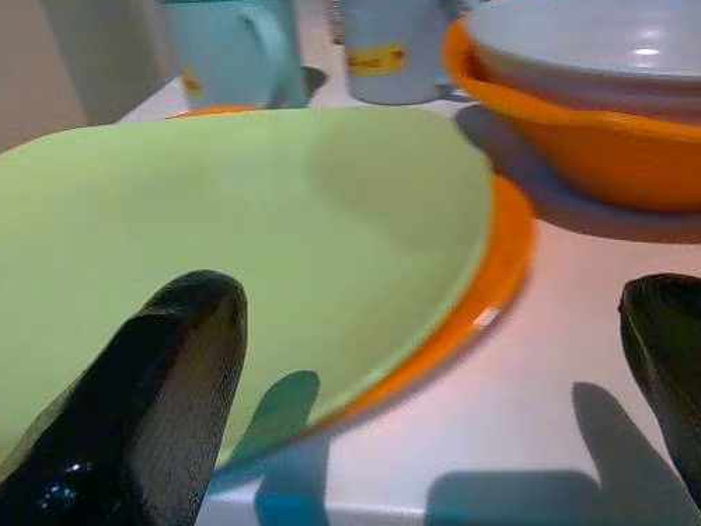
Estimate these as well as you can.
Depth estimate for the orange plate at <504, 248>, please. Answer in cm.
18.1
What's the length of the vector from the point at <648, 219> to the point at <481, 270> (cm)?
8.9
Need the closer of the point at <481, 270> and the point at <518, 421> to the camera.
point at <518, 421>
Need the farther of the point at <215, 282> and the point at <387, 265> from the camera.
point at <387, 265>
depth of the point at <342, 428>
Answer in cm.
15.1
Is the point at <648, 219> less than 40 centimetres away from where the picture was taken? True or false?
True
How far is the orange plate at <504, 248> located from the point at <215, 282> (cm)?
11.3
How far away does the point at <659, 108> sit from the point where this was shot (cm)?
16.1
